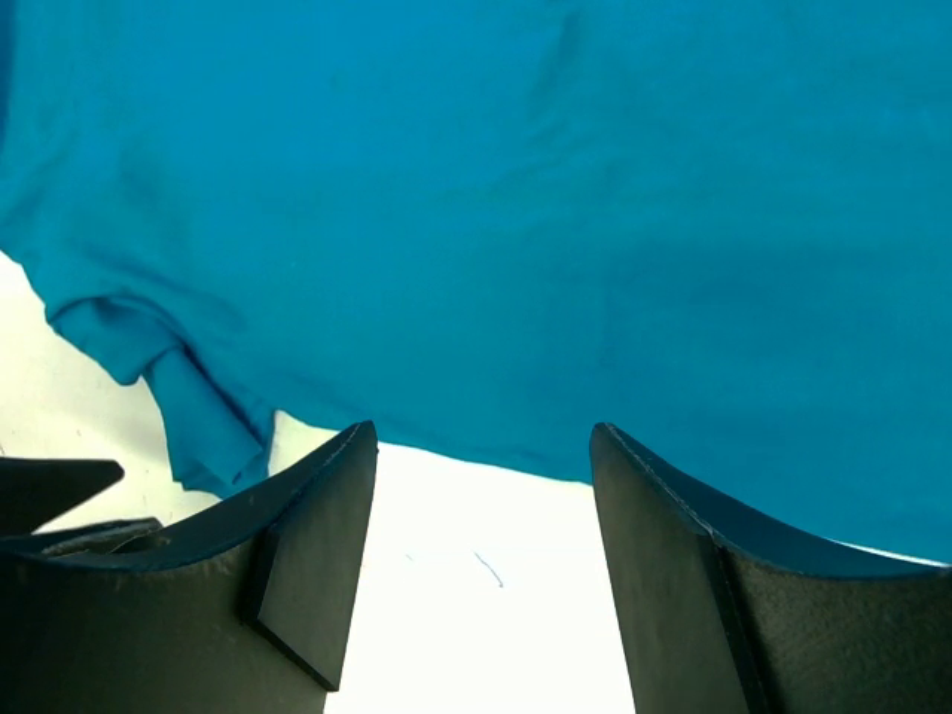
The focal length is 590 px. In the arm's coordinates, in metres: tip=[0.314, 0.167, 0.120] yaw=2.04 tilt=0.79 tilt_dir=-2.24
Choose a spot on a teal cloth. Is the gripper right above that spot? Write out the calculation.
Teal cloth: at (487, 229)
Spot straight below the gripper: (585, 367)
Offset right in the picture ~ -0.043 m
Offset up in the picture ~ 0.057 m
Picture right, in the arm's axes = (cos(yaw), sin(yaw)) = (cos(2.04), sin(2.04)) = (-0.452, 0.892)
Picture up, in the arm's axes = (-sin(yaw), cos(yaw)) = (-0.892, -0.452)
Move = offset right * picture right + offset up * picture up = -0.043 * (-0.452, 0.892) + 0.057 * (-0.892, -0.452) = (-0.031, -0.064) m
Goal = tip + move = (0.314, 0.167) + (-0.031, -0.064) = (0.283, 0.103) m
Length of the move = sqrt((-0.031)**2 + (-0.064)**2) = 0.071 m
Lined up (within 0.02 m)? 0.071 >= 0.02, so no
